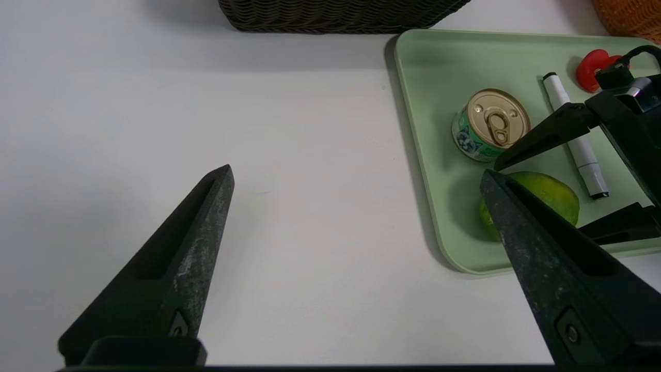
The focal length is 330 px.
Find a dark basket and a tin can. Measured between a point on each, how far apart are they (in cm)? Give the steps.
Dark basket: pixel (262, 16), depth ≈ 31.6 cm
Tin can: pixel (492, 122), depth ≈ 31.4 cm
Gap across the image ≈ 24.1 cm
Depth gap = 31.6 − 31.4 = 0.2 cm
Straight-line distance = √(gap across the image² + depth gap²) = √(24.1² + 0.2²) = 24.1 cm
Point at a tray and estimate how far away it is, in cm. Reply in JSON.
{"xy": [453, 62], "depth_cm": 37.7}
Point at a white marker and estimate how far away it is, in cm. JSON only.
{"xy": [595, 191], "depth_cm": 33.5}
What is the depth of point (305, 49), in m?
0.35
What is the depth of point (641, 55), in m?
0.44
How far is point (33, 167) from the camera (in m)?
0.26
